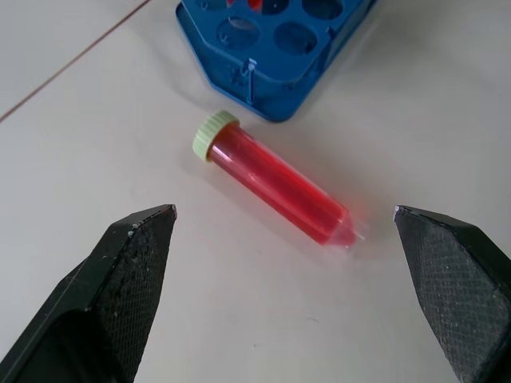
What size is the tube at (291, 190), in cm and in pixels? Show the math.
Real size ≈ 11.3 cm
Endpoints: (201, 126), (357, 238)
Size in pixels = sqrt((357 - 201)^2 + (238 - 126)^2) = 192 px
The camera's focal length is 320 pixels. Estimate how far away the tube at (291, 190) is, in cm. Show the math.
Depth = focal length * real size / size in pixels = 320 * 11.3 / 192 = 18.8 cm
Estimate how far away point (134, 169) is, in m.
0.209
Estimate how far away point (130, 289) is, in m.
0.067
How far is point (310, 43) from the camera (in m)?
0.202
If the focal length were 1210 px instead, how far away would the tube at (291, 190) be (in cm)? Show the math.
Depth = focal length * real size / size in pixels = 1210 * 11.3 / 192 = 71.2 cm
